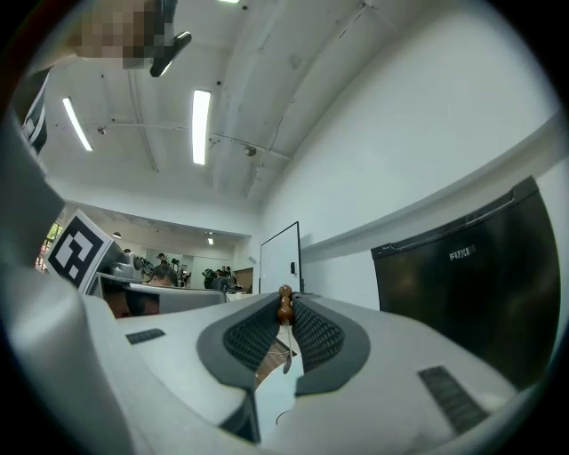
Prompt: What is the distance between the camera and the point at (363,219) in metres?
Response: 0.85

Prompt: Checking: how far is the point at (324,155) from my camera right now in metres?
Response: 1.33

Prompt: Range to the point at (220,113) in metres?
Response: 1.47

Prompt: Distance from the point at (190,241) to the point at (363,219) in metres?
Response: 6.21

Prompt: The point at (397,299) vs the point at (386,228), which is nearer the lens?
Response: point at (397,299)

Prompt: Please tell me the depth of the point at (287,271) as seen from the camera. Give it in metres.
Response: 1.36

Prompt: How far off is the point at (190,241) from whoever took this picture in metres?
Response: 5.02

